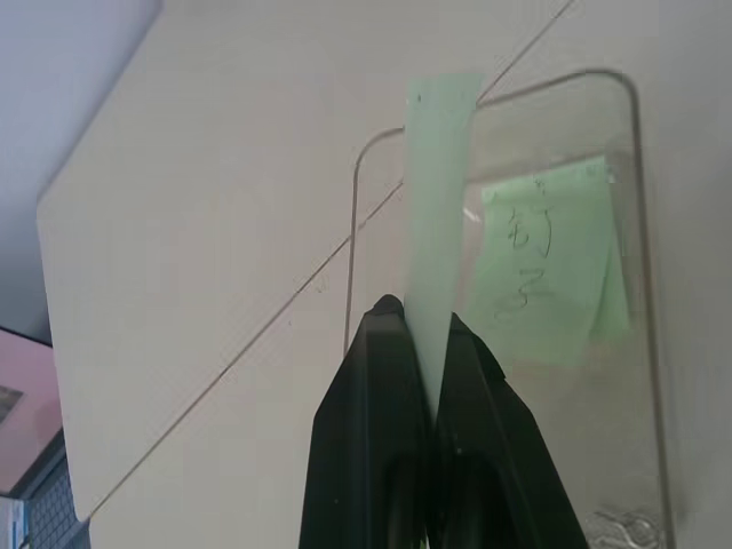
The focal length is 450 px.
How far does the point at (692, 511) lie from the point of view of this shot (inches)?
5.6 inches

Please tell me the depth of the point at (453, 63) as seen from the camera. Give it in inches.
9.4 inches

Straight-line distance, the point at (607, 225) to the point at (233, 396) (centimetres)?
23.2 centimetres

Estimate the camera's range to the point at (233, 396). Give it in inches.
11.3 inches

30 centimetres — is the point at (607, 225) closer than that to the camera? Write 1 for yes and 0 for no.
1

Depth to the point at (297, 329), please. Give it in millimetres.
265 millimetres

